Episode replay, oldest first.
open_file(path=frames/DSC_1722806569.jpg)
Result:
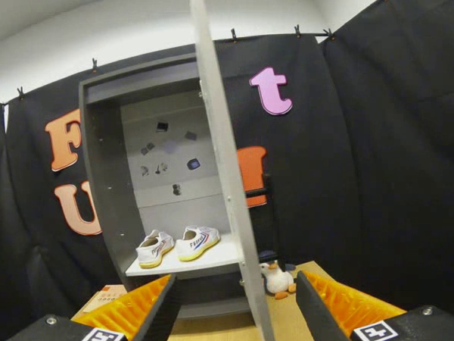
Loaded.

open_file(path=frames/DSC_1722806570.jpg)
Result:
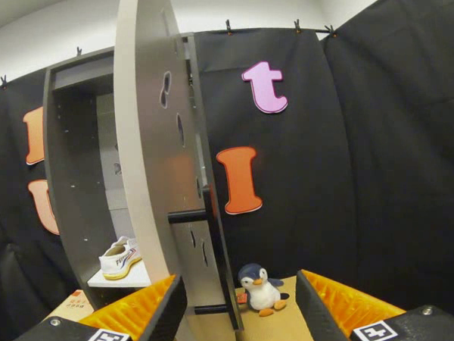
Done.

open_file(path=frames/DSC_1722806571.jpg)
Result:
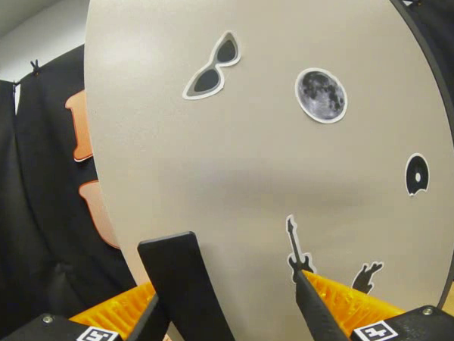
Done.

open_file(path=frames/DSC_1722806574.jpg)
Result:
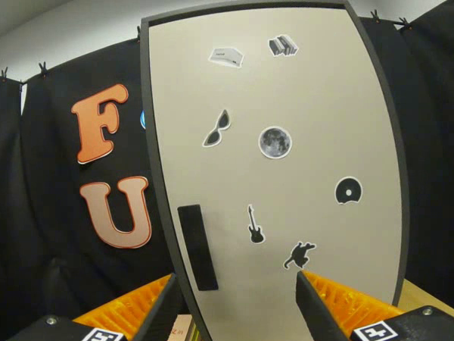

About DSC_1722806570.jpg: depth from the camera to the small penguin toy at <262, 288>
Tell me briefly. About 75.4 centimetres from the camera.
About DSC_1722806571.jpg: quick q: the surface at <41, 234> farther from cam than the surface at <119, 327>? Yes.
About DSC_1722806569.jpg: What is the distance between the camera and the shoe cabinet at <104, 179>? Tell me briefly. Somewhere near 67.8 centimetres.
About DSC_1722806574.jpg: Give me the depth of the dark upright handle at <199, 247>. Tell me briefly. Around 32.9 centimetres.
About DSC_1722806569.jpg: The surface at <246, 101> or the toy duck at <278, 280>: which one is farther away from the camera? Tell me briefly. Farther: the surface at <246, 101>
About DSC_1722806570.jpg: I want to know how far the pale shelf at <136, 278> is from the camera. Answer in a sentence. I'd estimate 52.5 centimetres.
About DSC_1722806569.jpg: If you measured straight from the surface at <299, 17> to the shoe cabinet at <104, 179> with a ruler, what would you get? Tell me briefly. 186.4 centimetres
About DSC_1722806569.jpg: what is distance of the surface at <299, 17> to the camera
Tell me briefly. 151.7 centimetres.
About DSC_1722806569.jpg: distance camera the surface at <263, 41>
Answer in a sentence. It's roughly 119.6 centimetres from the lens.
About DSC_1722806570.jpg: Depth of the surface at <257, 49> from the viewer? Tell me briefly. Roughly 108.6 centimetres from the viewpoint.
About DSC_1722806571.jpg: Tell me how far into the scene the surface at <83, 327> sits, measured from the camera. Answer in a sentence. I'd estimate 6.8 centimetres.
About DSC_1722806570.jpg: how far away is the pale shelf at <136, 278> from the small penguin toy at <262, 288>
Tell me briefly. Roughly 44.1 centimetres in a straight line.
